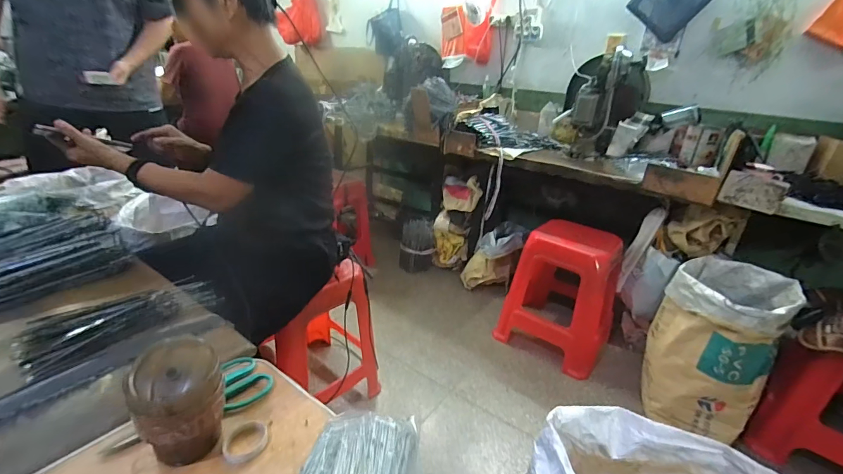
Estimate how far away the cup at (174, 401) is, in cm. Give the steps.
Opposite edges: (175, 337), (175, 466)
Actual size ≈ 14.2 cm
Size in the image = 466 - 337 = 129 px
Focal length ≈ 390 px
Distance from the camera = focal length × actual size / size in the image = 390 × 14.2 / 129 = 42.9 cm
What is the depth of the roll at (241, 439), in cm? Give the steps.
Opposite edges: (222, 441), (268, 441)
Actual size ≈ 5.4 cm
Size in the image = 268 - 222 = 46 px
Distance from the camera = focal length × actual size / size in the image = 390 × 5.4 / 46 = 45.8 cm
